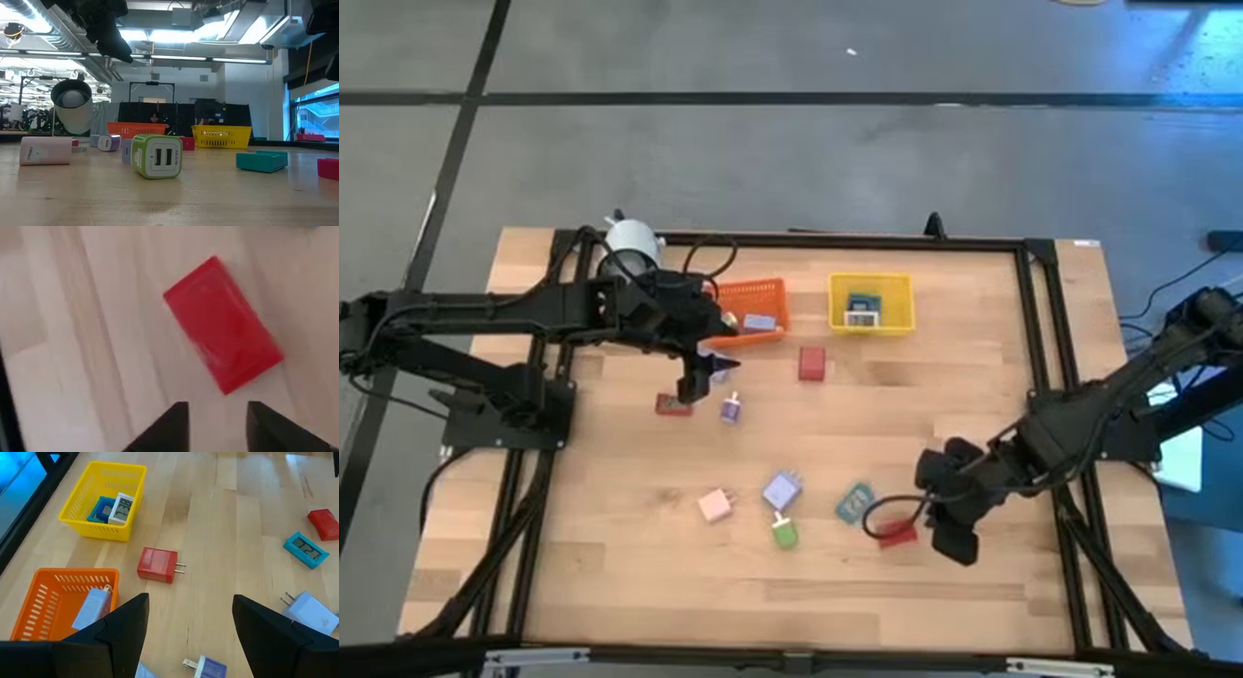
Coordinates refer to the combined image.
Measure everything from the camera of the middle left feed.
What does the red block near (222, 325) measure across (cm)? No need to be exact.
3 cm
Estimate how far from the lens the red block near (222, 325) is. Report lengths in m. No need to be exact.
0.18 m
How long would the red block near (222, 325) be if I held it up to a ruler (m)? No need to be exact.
0.06 m
